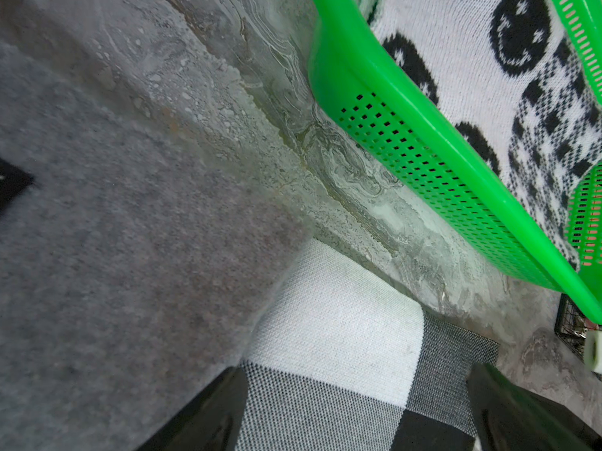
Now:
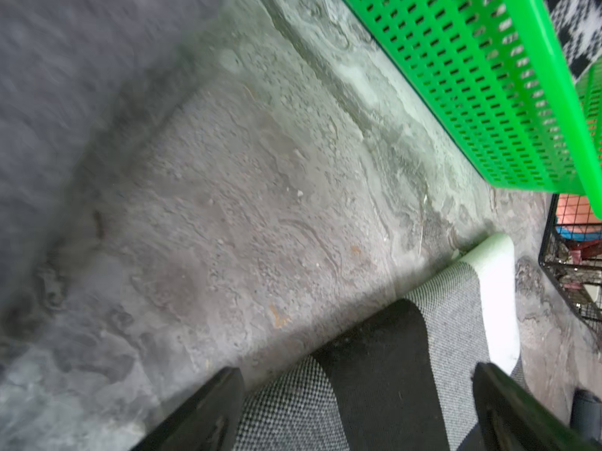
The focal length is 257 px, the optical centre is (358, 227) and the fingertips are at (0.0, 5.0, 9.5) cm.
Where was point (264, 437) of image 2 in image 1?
out of view
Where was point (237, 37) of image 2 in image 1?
[304, 209]
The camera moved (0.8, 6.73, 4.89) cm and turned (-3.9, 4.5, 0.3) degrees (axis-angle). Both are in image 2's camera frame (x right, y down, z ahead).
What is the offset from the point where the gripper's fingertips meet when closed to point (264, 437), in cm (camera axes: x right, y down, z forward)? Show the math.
In image 1: out of view, so can't triangulate
Depth by eye ≈ 11.7 cm
Right of the camera ≈ -4.3 cm
Down from the camera ≈ 9.0 cm
From the fingertips = (right, down, depth) − fingertips = (-4.3, 9.0, 11.7) − (0.0, 5.0, 9.5) = (-4.3, 4.0, 2.2) cm
Would closing now pinch that exact spot? no
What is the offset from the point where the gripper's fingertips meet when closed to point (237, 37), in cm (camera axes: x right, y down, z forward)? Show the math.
In image 1: (304, 209)
Lens distortion: small
With the camera's turn undone = (304, 209) rotated by (3.9, -4.5, -0.3) degrees = (282, 191)
Shift in y = 191 − 37 = 154 px
Pixels from centre = 191 − 227 = -36 px
Depth = (focal length × move down − pixels from centre × move ahead) ÷ shift = (257 × 6.73 − (-36) × 4.89) ÷ 154 = (1729.61 − (-176.04)) ÷ 154 = 1905.65 ÷ 154 = 12.4 cm
Right of the camera ≈ -5.9 cm
Down from the camera ≈ -8.6 cm
From the fingertips = (right, down, depth) − fingertips = (-5.9, -8.6, 12.4) − (0.0, 5.0, 9.5) = (-5.9, -13.6, 2.9) cm
Would closing now pinch that exact spot? no
